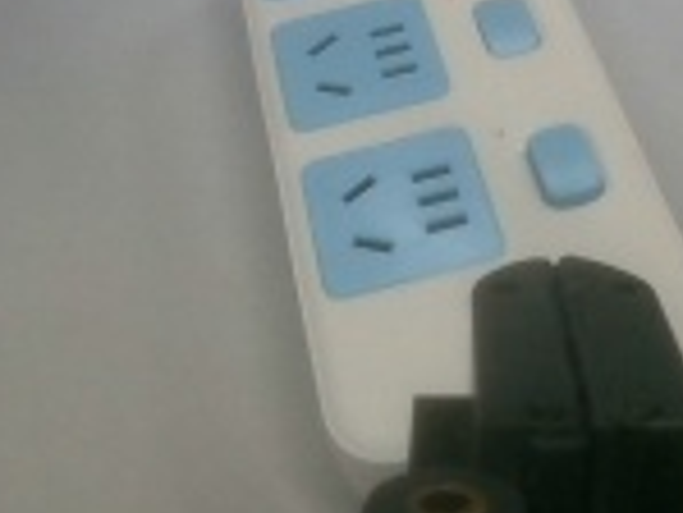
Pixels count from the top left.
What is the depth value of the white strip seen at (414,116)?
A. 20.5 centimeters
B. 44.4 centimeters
A. 20.5 centimeters
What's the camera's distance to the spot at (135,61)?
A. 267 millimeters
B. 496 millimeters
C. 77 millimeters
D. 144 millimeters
A. 267 millimeters
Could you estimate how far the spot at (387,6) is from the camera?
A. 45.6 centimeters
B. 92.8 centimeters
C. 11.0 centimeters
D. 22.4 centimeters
D. 22.4 centimeters
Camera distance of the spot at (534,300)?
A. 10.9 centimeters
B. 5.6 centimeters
A. 10.9 centimeters
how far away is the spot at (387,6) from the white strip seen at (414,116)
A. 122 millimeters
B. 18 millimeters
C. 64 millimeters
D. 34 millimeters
D. 34 millimeters
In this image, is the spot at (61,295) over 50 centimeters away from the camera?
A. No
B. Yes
A. No
